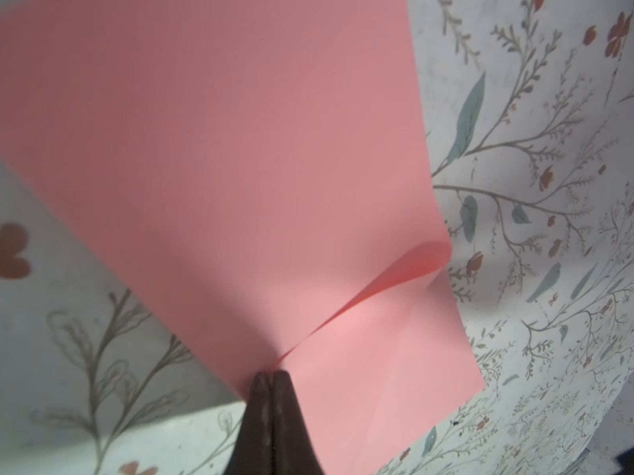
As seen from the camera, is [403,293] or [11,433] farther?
[403,293]

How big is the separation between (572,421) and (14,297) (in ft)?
1.831

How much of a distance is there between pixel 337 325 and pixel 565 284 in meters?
0.196

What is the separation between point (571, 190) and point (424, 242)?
11.0cm

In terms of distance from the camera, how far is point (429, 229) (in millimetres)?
115

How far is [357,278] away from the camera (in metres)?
0.101

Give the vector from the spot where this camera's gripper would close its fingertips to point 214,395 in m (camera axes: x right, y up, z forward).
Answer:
(-0.018, 0.000, -0.007)

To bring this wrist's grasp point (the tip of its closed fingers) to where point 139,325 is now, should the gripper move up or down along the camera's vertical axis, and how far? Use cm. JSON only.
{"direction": "up", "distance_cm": 2.8}

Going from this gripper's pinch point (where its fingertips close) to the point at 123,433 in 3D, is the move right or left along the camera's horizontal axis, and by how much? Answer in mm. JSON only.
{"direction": "left", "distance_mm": 42}

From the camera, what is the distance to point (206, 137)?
0.059 meters

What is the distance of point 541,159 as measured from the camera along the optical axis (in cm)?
14.2

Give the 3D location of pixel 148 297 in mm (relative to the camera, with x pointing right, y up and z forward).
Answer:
(-44, -15, 63)

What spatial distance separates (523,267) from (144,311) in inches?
7.60

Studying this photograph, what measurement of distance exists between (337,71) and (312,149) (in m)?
0.020

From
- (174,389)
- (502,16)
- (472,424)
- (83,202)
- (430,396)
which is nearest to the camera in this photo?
(83,202)

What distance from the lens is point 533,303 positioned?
0.198 metres

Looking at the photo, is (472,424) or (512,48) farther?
(472,424)

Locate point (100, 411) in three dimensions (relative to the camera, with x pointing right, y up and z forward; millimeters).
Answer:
(-61, -46, 66)

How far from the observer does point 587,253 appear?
0.707 feet

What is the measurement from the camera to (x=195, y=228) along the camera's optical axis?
0.211 feet

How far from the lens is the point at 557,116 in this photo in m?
0.136

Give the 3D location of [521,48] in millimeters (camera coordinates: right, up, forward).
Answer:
(72, 63, 108)

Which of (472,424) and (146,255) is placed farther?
(472,424)

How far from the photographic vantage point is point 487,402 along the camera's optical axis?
22.0cm

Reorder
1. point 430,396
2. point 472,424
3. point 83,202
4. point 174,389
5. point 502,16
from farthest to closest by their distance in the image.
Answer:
1. point 472,424
2. point 430,396
3. point 502,16
4. point 174,389
5. point 83,202

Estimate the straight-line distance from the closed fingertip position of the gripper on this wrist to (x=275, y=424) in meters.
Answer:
0.024

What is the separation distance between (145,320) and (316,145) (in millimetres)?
65
